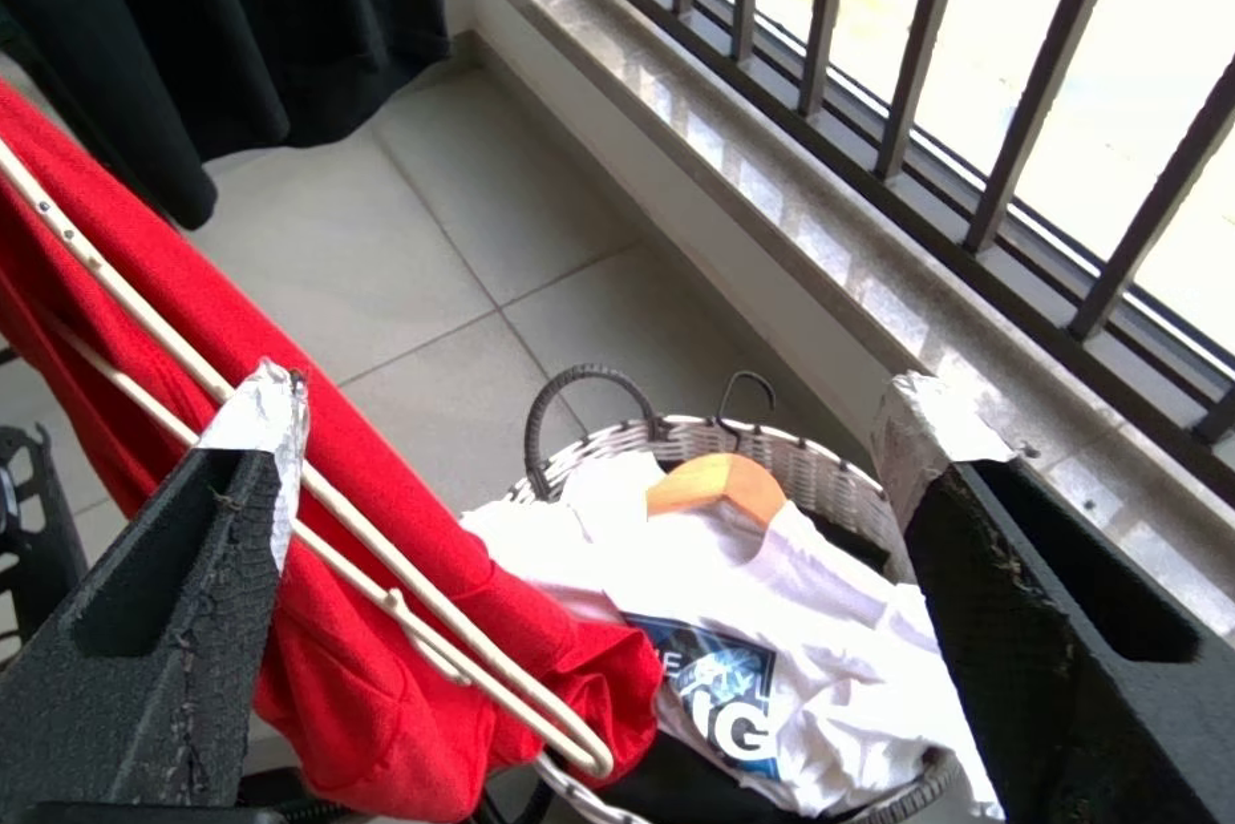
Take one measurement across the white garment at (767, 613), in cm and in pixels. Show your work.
Actual size ~ 19.4 cm
Opposite edges: (683, 741), (820, 534)
Size in the image = sqrt((820 - 683)**2 + (741 - 534)**2) = 248 px
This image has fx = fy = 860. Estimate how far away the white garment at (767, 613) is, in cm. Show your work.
Distance = focal length * actual size / size in the image = 860 * 19.4 / 248 = 67.3 cm
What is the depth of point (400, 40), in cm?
78.7
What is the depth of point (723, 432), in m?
0.78
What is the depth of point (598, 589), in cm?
68.6
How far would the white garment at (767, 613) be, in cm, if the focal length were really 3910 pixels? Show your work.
Distance = focal length * actual size / size in the image = 3910 * 19.4 / 248 = 305.9 cm
